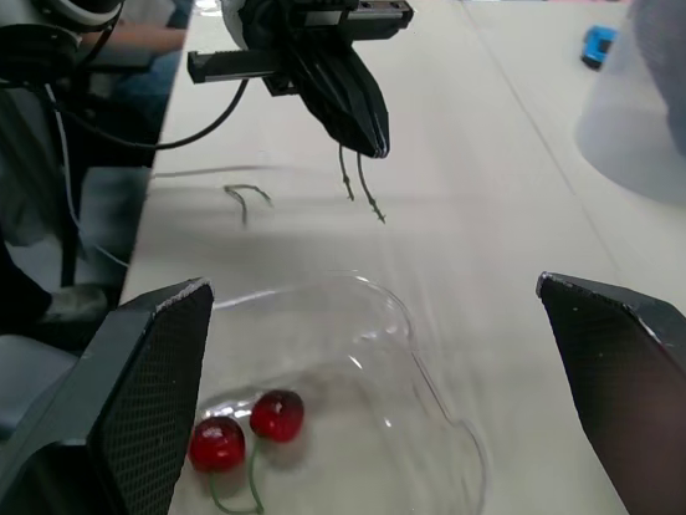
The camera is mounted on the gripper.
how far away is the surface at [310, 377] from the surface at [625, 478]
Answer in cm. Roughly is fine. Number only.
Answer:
26
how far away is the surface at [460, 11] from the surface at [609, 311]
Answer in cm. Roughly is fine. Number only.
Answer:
71
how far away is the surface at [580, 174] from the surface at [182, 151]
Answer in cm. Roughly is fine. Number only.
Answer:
39
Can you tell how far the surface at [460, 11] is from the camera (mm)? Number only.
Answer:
680
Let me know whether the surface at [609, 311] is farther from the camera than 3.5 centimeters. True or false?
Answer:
true
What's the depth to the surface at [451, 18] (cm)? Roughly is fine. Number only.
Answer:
67
